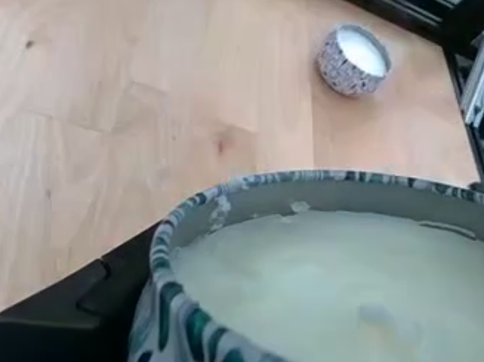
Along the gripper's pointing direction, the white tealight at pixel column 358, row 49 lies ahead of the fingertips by thirty centimetres.
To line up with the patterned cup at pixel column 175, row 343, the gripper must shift left.
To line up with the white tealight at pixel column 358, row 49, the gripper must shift right.
